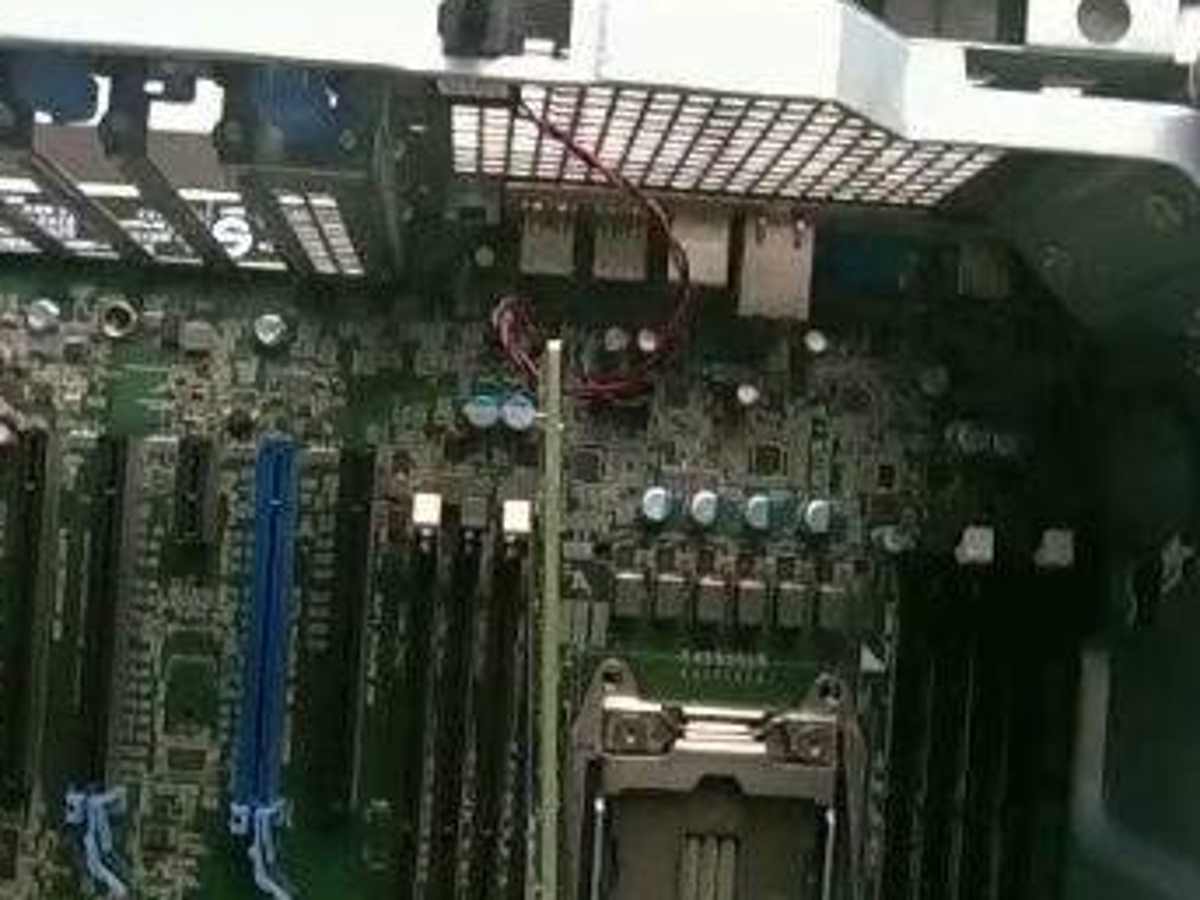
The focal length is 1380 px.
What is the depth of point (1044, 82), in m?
0.227
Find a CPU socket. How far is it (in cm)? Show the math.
Position in the image: (715, 807)
Edge pixels: (583, 855), (852, 868)
Apparent size = sqrt((852 - 583)^2 + (868 - 855)^2) = 269 px
True size: about 6.9 cm
Distance from the camera = focal length * true size / apparent size = 1380 * 6.9 / 269 = 35.4 cm
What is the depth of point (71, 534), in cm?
35.1
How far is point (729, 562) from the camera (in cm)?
35.2
